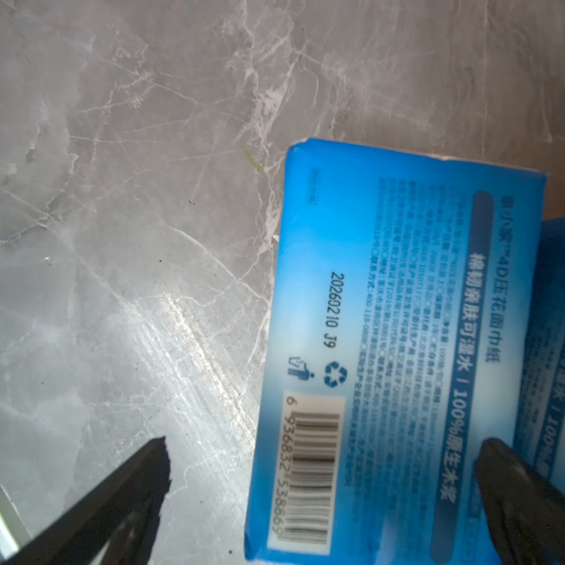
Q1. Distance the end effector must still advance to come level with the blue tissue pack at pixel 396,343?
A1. approximately 15 millimetres

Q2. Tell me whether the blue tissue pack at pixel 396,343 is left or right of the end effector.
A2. right

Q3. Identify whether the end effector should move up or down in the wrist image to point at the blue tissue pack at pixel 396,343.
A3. up

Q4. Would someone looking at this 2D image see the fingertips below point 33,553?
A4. no

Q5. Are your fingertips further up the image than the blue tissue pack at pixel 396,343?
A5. no

